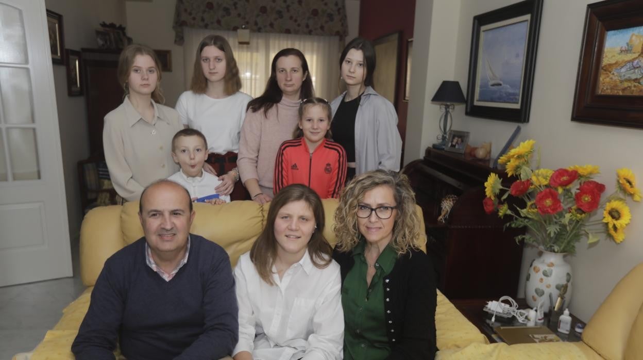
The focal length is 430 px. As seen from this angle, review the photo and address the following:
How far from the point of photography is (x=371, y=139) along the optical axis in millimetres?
2318

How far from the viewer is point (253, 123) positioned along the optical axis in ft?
7.37

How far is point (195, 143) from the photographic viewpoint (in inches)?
81.8

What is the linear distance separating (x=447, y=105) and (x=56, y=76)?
329cm

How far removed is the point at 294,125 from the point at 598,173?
1.47m

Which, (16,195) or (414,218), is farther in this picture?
(16,195)

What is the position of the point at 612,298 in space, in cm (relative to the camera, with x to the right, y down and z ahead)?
(105, 43, 155)

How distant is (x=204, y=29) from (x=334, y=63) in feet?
6.38

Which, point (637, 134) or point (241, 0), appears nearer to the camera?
point (637, 134)

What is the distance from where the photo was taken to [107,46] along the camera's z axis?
4.68 m

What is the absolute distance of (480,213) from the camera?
96.2 inches

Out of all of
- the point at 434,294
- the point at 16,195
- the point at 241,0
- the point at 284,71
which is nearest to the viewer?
the point at 434,294

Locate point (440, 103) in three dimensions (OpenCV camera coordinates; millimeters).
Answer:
(914, -589, 3301)

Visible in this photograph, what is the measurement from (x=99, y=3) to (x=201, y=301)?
15.5 feet

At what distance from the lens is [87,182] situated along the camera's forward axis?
4.04 m

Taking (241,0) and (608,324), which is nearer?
(608,324)

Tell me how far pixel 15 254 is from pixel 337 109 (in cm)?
260

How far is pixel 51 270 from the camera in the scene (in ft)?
10.6

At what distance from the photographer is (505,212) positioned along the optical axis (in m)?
2.17

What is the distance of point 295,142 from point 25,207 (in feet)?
7.38

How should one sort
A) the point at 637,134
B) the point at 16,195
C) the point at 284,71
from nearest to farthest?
the point at 637,134 < the point at 284,71 < the point at 16,195

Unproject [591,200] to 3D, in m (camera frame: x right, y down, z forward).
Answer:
(1.14, 0.09, 1.81)

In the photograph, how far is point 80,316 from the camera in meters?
1.64
